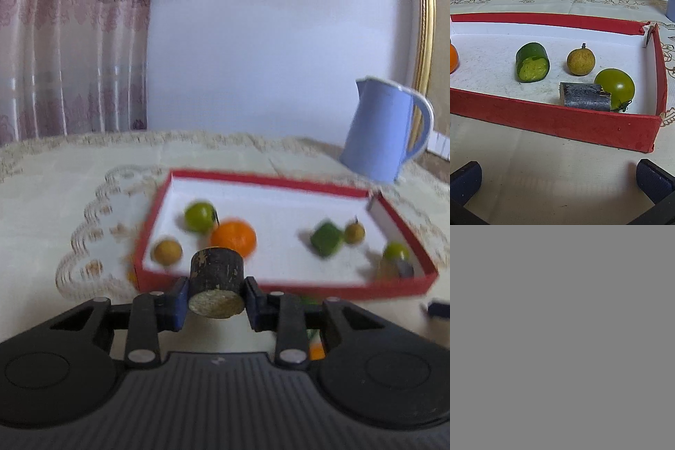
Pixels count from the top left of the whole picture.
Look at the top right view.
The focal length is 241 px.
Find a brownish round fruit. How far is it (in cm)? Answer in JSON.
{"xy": [580, 61], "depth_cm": 23.5}
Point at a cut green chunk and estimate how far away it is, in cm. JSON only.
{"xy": [531, 62], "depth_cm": 22.3}
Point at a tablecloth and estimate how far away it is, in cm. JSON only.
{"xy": [561, 158], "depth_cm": 16.5}
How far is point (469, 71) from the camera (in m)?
0.260
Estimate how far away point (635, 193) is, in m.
0.140
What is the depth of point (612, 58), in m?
0.277
